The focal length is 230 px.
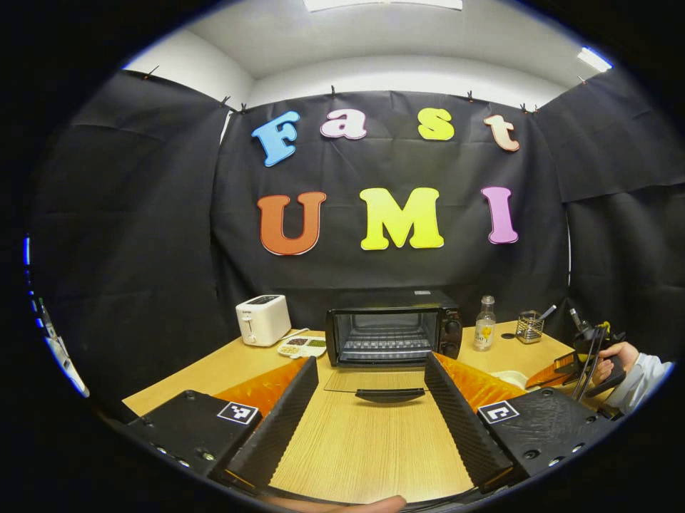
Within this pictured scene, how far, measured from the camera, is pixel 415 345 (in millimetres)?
563

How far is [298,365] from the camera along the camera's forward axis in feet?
0.414

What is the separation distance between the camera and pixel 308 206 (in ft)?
3.071

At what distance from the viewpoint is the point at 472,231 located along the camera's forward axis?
0.818 metres

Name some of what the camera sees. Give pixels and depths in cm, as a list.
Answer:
- black electric oven [391,329]: 69.8 cm

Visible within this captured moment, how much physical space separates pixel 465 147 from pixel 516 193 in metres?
0.334

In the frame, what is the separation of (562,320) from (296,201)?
1418 millimetres

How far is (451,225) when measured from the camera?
2.806 ft

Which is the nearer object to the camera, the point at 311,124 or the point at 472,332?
the point at 472,332

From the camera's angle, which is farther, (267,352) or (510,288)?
(510,288)

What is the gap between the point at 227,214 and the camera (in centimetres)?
95.6

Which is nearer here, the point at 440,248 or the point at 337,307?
the point at 337,307

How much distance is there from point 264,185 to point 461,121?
39.67 inches

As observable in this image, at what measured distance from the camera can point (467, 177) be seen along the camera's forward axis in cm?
81.9

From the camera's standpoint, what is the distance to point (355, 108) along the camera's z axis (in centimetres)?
92.2

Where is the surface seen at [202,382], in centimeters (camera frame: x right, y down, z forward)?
(-37.5, 35.2, 41.2)

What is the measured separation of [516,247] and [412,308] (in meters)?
0.679

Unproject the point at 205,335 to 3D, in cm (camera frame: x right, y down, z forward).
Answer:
(-62.9, 39.1, 83.4)
